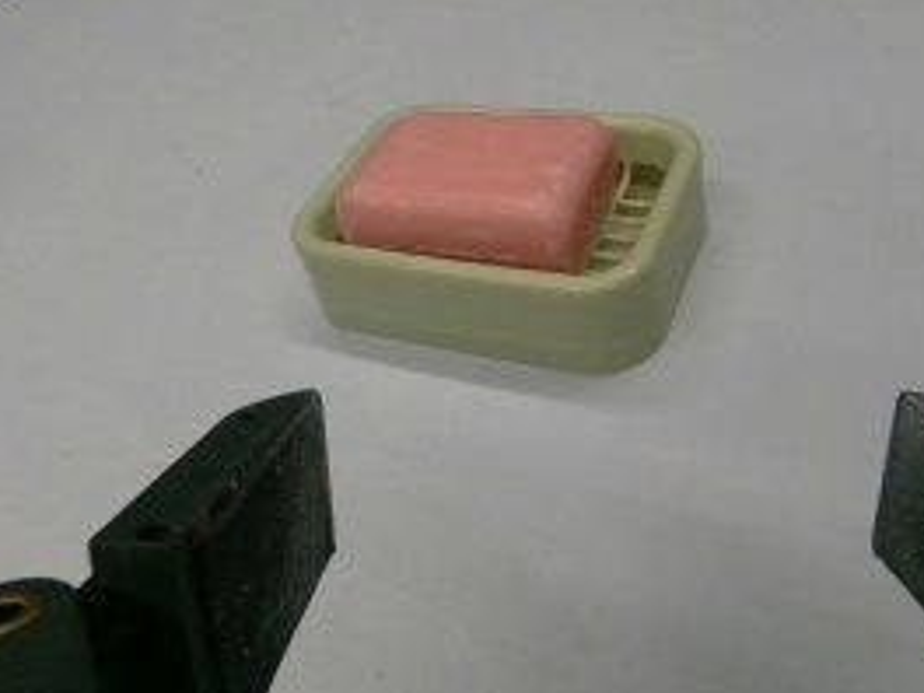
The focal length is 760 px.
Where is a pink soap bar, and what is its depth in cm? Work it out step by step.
Position in the image: (484, 187)
Edge pixels: (359, 167), (609, 199)
Size in the image = √((609 - 359)² + (199 - 167)²) = 252 px
Physical size ≈ 7.8 cm
Depth = focal length × physical size / size in the image = 760 × 7.8 / 252 = 23.5 cm
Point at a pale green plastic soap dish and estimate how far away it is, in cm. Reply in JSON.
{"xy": [575, 323], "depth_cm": 21.4}
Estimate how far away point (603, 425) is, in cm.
21.6
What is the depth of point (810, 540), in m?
0.18
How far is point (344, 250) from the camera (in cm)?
23.3
